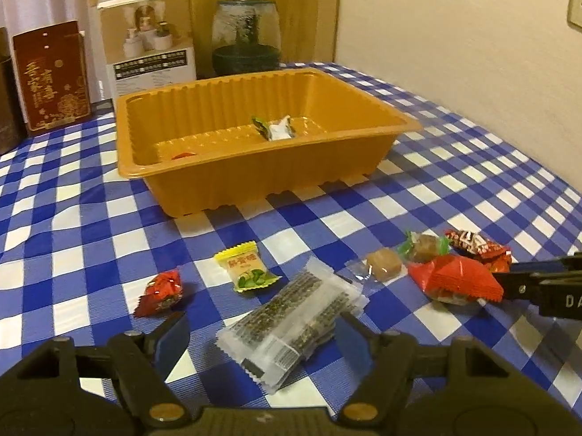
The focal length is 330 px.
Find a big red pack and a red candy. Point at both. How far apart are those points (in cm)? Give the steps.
Big red pack: pixel (455, 278), depth ≈ 17.5 cm
Red candy: pixel (160, 296), depth ≈ 19.0 cm
Offset in the image plane ≈ 17.8 cm
Depth offset = 19.0 - 17.5 = 1.5 cm
Straight-line distance = sqrt(offset in the image plane^2 + depth offset^2) = sqrt(17.8^2 + 1.5^2) = 17.9 cm
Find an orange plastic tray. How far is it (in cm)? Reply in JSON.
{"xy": [362, 134], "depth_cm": 26.0}
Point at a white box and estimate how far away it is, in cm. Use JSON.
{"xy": [149, 41], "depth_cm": 39.5}
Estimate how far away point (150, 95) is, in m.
0.35
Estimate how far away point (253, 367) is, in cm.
16.1
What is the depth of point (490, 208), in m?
0.30
